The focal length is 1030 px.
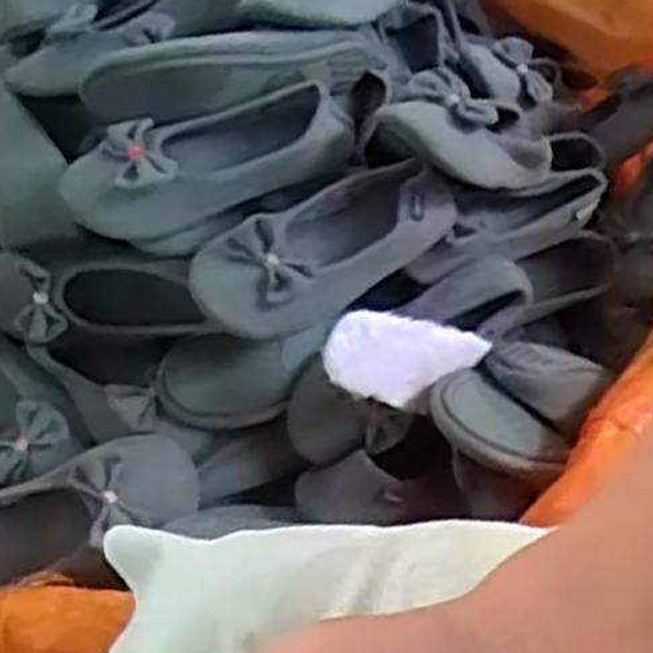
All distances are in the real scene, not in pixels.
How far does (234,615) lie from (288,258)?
15.68 inches

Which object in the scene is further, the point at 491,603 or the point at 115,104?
the point at 115,104

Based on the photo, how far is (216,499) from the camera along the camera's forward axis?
87.6 centimetres

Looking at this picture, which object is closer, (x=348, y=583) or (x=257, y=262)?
(x=348, y=583)

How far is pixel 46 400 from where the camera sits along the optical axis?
85.3 cm

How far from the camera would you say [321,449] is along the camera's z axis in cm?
85.9

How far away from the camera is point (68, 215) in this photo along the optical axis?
82.3 centimetres

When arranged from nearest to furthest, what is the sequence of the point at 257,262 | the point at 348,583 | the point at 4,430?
1. the point at 348,583
2. the point at 257,262
3. the point at 4,430

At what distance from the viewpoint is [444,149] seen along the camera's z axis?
828 mm

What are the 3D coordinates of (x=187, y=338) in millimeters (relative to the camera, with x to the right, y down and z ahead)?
(-118, 10, 864)

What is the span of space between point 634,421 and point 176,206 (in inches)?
15.19

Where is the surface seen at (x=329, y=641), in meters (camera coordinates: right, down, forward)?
(0.001, 0.088, 0.291)

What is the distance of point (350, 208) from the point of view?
0.880 metres

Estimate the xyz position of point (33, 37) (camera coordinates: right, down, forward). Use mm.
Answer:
(-292, -288, 997)

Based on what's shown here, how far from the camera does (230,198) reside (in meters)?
0.816

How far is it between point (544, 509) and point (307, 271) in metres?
0.246

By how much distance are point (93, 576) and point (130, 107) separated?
0.367m

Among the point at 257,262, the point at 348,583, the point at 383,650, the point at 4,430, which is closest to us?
the point at 383,650

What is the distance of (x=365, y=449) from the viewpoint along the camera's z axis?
853 millimetres

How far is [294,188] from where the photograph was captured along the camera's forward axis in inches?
33.23

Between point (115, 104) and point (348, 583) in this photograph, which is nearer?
point (348, 583)

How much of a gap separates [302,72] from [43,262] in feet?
0.876

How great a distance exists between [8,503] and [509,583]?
61.8 cm
